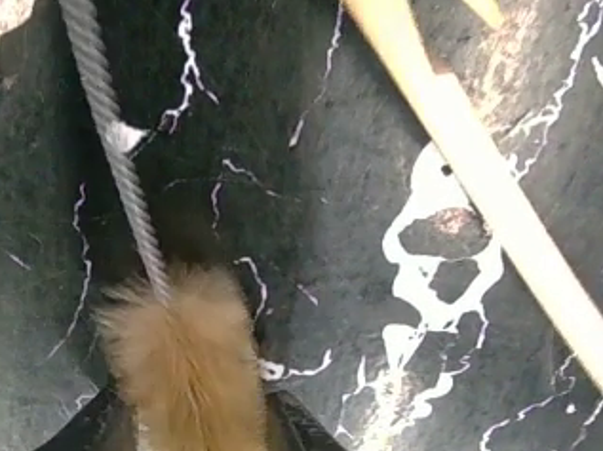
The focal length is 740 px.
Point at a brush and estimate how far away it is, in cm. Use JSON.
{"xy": [175, 328], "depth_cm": 13.8}
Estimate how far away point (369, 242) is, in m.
0.137
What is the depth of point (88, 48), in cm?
11.1
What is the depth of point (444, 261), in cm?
14.1
